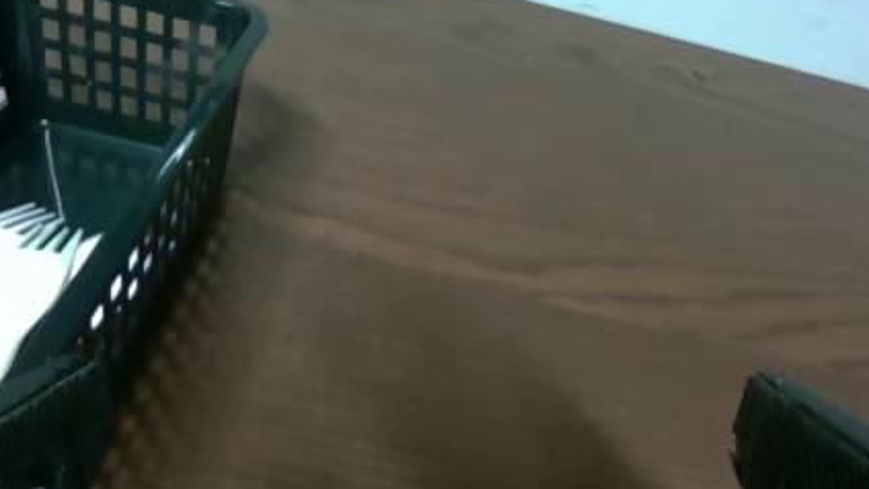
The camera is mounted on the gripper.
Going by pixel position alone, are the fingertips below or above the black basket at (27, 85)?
below

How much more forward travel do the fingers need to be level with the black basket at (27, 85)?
0.227 m

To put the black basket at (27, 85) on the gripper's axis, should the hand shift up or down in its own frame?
down

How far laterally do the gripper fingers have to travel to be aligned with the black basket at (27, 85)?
left by 0.184 m

